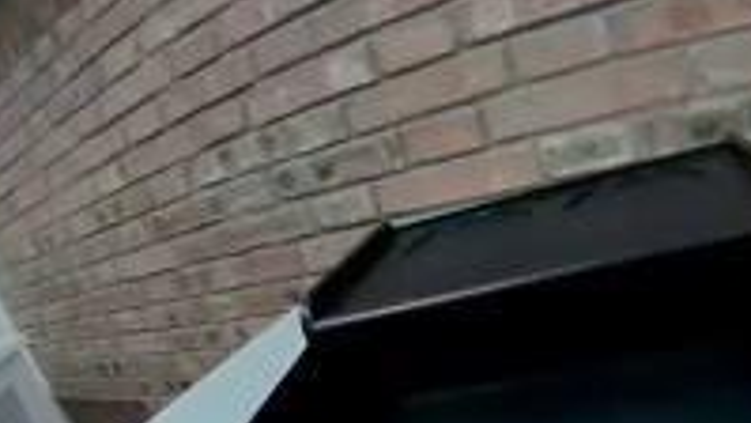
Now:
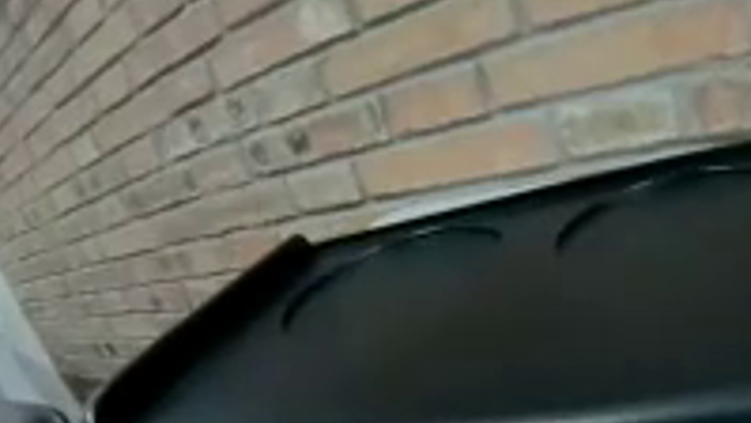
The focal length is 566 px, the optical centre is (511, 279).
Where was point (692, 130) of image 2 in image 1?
[642, 154]
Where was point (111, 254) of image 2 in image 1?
[127, 276]
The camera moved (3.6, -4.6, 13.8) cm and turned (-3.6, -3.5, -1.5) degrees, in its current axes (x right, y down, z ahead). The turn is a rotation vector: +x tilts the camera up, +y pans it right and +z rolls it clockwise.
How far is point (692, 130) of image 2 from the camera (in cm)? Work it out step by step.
Same point in image 1: (642, 154)
Lens distortion: too large to triangulate
Depth ≈ 44.1 cm
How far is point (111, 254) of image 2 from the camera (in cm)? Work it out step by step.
Same point in image 1: (127, 276)
Lens distortion: too large to triangulate
Depth ≈ 94.8 cm
